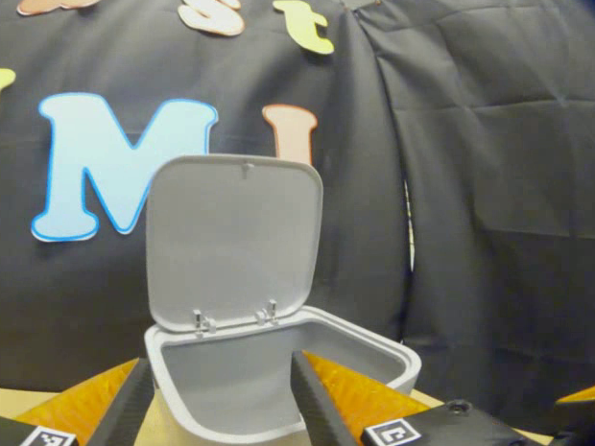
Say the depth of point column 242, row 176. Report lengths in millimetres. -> ~354 mm
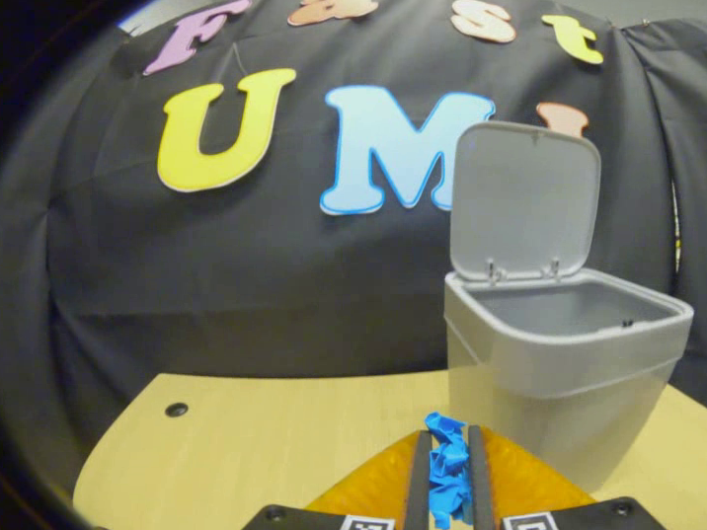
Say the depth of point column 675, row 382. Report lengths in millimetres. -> ~480 mm
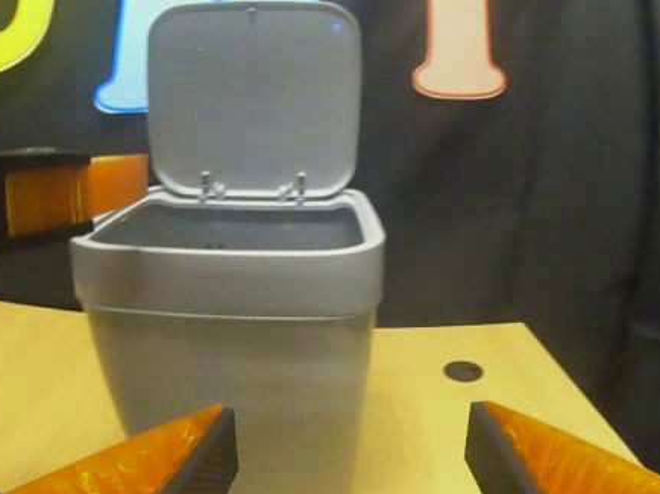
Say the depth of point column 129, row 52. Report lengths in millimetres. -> ~640 mm
